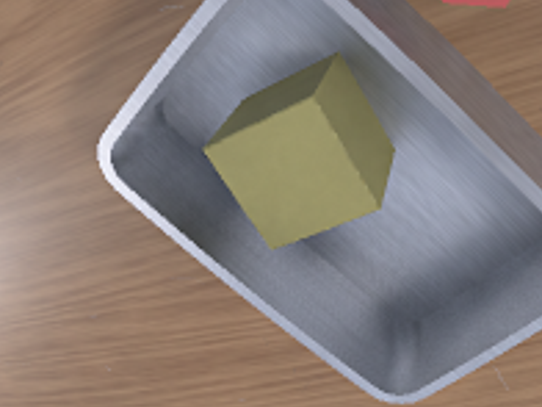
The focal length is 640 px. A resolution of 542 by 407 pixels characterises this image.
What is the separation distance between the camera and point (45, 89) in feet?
0.84

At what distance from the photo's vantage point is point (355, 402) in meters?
0.30

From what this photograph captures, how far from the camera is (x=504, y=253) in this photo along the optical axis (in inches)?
9.16

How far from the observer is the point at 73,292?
1.043 feet

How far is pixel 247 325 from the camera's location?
0.29 metres

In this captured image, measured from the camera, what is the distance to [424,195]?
0.752 ft
